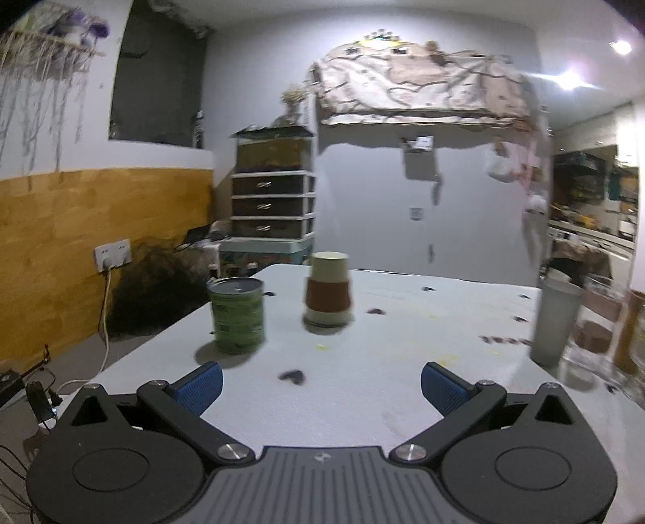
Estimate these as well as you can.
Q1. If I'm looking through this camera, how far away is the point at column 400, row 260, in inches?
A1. 52.3

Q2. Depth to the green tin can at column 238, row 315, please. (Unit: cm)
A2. 35.8

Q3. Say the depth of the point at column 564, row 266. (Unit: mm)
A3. 1073

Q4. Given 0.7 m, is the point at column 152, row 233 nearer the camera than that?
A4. nope

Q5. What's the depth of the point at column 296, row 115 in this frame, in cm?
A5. 116.7

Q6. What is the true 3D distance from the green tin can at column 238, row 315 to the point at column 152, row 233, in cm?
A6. 93.2

